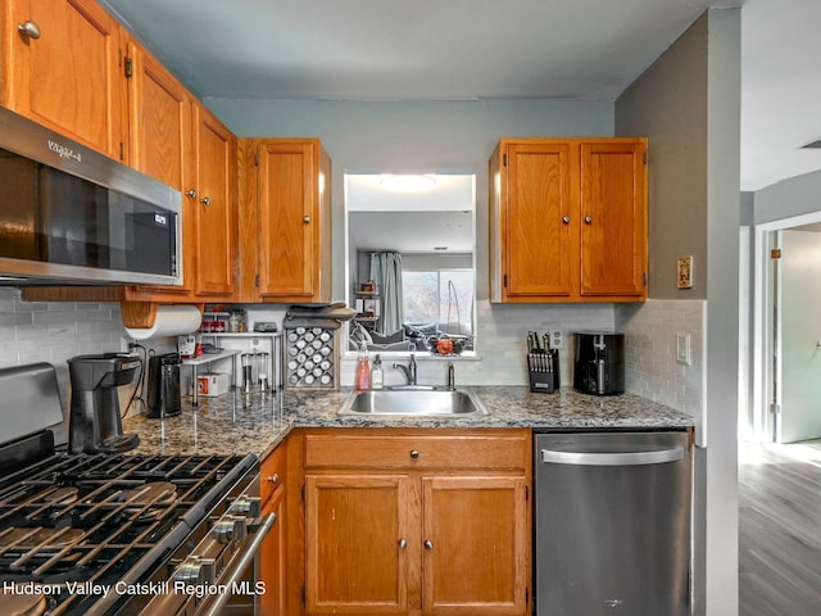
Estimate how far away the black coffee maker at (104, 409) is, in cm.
144.4
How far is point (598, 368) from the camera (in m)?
2.254
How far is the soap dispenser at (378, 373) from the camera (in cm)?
242.6
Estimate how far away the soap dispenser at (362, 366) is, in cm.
243.2
